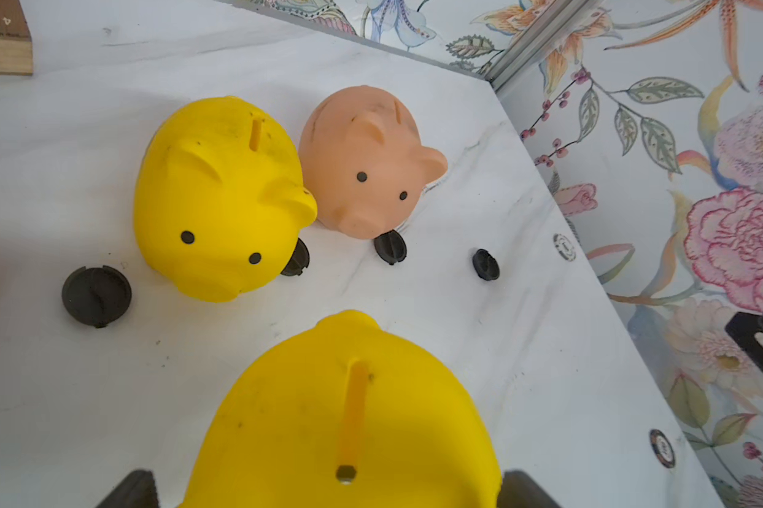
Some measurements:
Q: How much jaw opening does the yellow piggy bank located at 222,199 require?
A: I'd say 3.6 inches.
